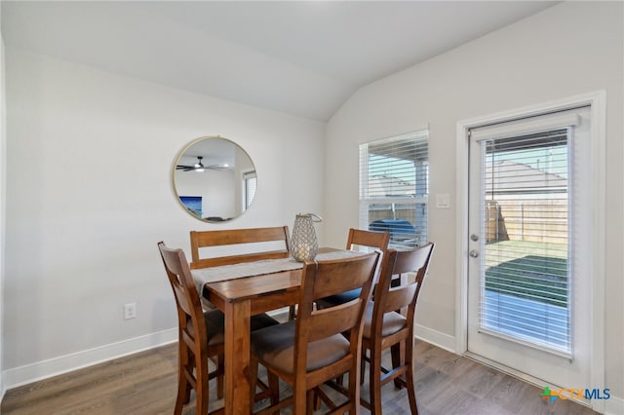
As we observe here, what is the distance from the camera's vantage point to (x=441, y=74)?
2529 mm

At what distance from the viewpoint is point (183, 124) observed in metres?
2.68

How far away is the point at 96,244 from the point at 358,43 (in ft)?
8.76

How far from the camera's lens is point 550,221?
2.00 m

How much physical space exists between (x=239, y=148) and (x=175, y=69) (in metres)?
0.88

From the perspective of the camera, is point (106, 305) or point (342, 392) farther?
point (106, 305)

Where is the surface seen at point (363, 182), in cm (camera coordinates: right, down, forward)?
(58, -28, 327)

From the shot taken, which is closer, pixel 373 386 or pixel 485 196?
pixel 373 386

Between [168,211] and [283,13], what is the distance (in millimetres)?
1872

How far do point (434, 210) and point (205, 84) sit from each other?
2.40m

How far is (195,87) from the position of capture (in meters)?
2.68

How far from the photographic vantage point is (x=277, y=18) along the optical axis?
211cm

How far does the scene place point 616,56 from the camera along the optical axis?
1.70 meters

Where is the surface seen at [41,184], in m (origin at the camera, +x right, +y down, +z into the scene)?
(-1.94, -0.16, 2.07)

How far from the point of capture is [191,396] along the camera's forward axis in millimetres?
1870

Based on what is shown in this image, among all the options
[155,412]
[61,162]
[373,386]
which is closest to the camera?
[373,386]

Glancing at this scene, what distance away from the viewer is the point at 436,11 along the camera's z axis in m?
2.02

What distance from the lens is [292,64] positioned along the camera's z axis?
2758mm

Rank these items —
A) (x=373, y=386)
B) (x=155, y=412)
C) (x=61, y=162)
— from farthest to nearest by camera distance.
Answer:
1. (x=61, y=162)
2. (x=155, y=412)
3. (x=373, y=386)

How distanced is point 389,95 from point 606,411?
2.82 metres

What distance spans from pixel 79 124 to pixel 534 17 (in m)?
3.39

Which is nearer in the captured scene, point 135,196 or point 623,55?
point 623,55

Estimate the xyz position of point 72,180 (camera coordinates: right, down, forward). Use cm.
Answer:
(-180, -20, 218)
